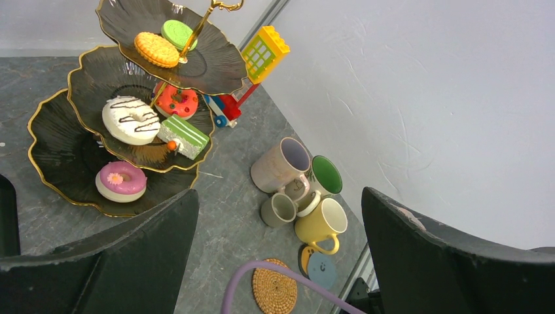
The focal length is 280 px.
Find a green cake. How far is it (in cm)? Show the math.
Pixel: (178, 131)
Edges: (162, 122), (202, 150)
Apparent size = sqrt((202 - 162)^2 + (150 - 122)^2) = 49 px
True size: about 6.7 cm
Distance from the camera = focal length * true size / apparent size = 280 * 6.7 / 49 = 38.3 cm
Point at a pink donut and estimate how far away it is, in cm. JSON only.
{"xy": [120, 178], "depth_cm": 41.6}
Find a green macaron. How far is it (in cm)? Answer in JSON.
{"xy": [176, 31], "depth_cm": 35.8}
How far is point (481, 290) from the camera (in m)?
0.060
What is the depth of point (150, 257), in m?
0.095
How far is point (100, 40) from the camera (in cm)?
56.1
